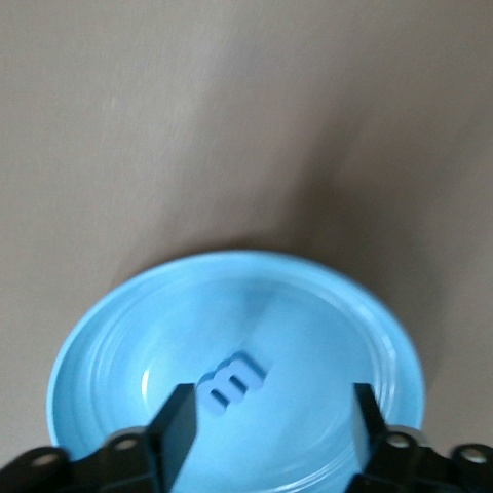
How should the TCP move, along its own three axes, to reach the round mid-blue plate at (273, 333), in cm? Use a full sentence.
Reaching the round mid-blue plate means the fingers travel 0 cm left, 1 cm up and 5 cm forward.
